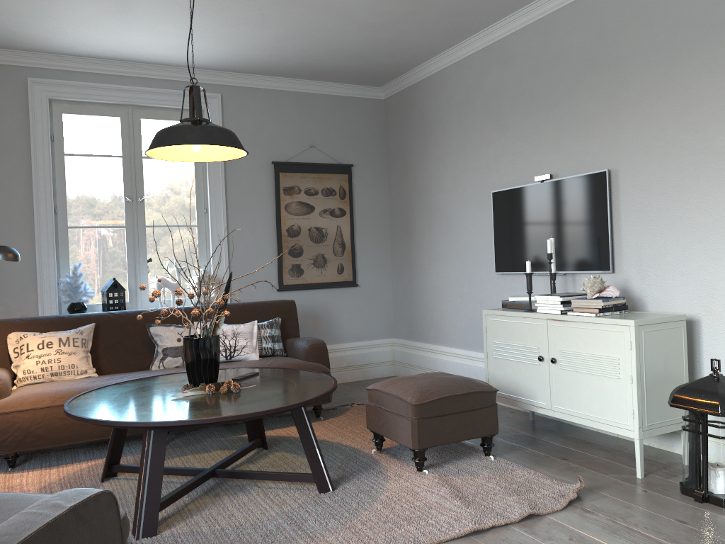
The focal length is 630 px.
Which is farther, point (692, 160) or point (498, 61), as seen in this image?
point (498, 61)

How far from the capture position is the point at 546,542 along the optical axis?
237cm

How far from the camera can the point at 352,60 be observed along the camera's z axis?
5.11m

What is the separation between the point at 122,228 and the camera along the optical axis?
4.98 meters

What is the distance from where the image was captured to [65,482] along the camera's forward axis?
10.7 feet

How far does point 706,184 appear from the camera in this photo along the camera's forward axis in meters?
3.18

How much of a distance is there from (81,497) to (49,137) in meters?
3.91

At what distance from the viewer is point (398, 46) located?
4.83 metres

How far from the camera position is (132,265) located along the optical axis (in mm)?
5005

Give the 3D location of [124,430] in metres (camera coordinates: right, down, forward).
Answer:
(-1.25, 0.85, 3.29)

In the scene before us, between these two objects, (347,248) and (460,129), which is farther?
(347,248)

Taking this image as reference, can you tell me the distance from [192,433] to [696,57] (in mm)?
3678

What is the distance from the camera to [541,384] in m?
3.55

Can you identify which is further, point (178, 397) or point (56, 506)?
point (178, 397)

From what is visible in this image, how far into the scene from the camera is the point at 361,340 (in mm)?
5891

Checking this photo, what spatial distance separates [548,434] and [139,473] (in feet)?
7.77

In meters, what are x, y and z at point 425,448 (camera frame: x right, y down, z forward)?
(0.31, 0.90, 3.12)

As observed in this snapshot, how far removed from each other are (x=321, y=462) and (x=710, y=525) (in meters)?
1.65

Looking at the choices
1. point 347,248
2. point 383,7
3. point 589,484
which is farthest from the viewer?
point 347,248

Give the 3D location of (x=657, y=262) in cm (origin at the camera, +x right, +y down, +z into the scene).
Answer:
(162, -3, 345)

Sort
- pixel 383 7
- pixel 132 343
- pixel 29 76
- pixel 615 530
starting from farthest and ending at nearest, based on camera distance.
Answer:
pixel 29 76, pixel 132 343, pixel 383 7, pixel 615 530

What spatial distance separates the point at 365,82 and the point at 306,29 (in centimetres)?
141

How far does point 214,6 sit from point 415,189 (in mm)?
2378
